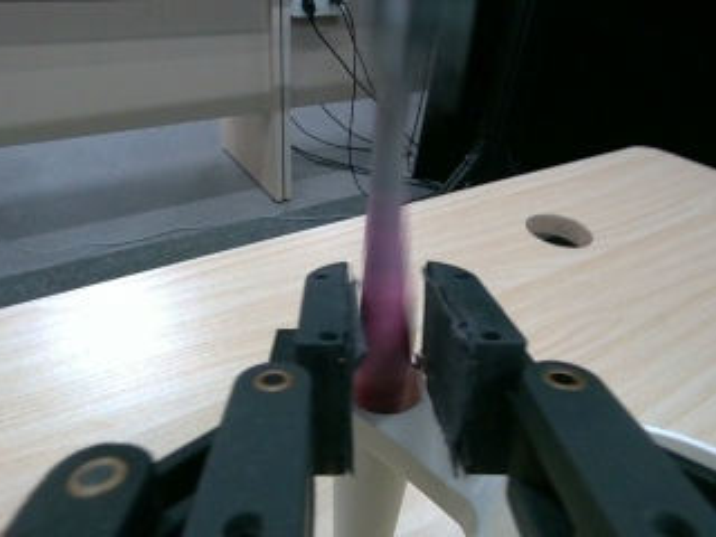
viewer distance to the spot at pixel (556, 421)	0.2 ft.
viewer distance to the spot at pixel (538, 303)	1.0 ft.
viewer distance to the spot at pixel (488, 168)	4.5 ft.
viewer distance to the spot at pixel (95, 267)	4.3 ft.
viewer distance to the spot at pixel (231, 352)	0.8 ft.
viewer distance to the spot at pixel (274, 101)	4.7 ft.
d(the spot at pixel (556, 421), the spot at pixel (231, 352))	0.7 ft.
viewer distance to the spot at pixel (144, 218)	5.0 ft.
